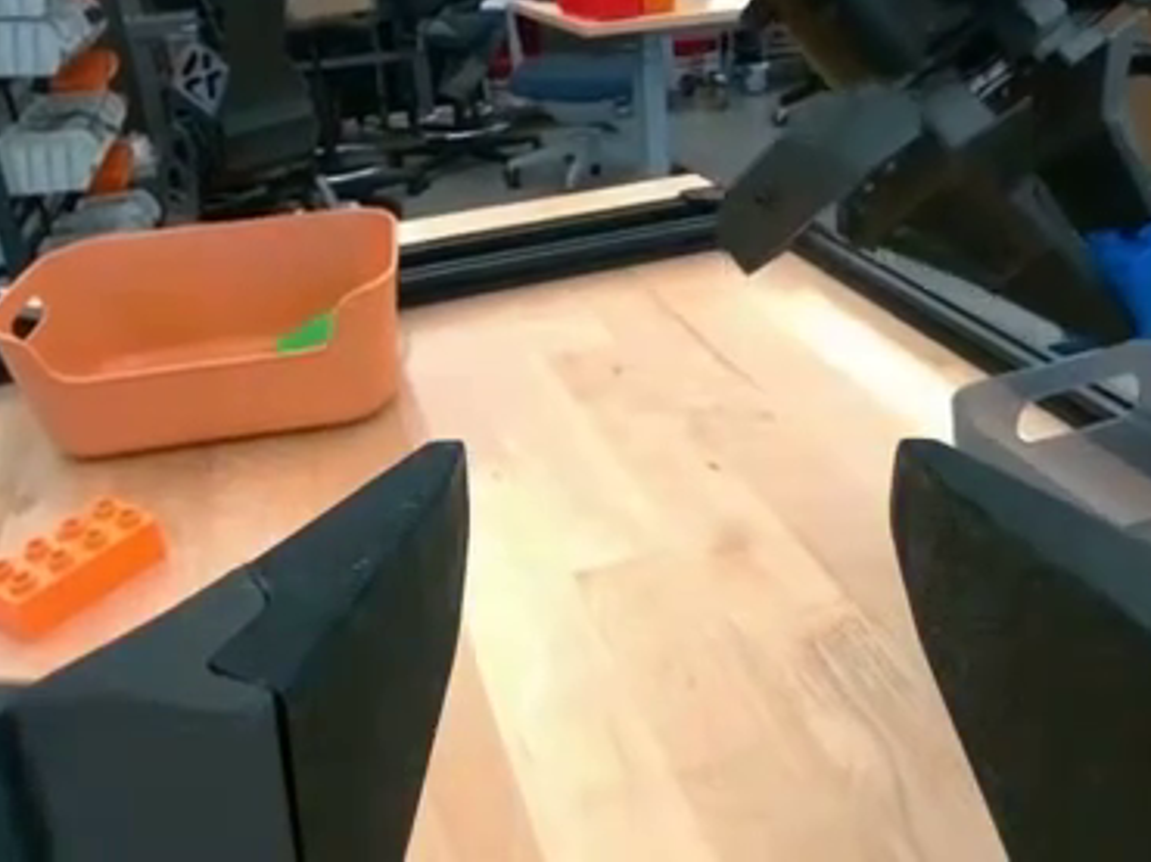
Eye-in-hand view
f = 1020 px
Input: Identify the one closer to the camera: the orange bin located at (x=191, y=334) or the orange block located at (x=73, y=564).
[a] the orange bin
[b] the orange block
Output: b
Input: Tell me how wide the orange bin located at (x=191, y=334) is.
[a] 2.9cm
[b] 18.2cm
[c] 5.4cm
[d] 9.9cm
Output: b
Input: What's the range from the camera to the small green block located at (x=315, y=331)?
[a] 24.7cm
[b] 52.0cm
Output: b
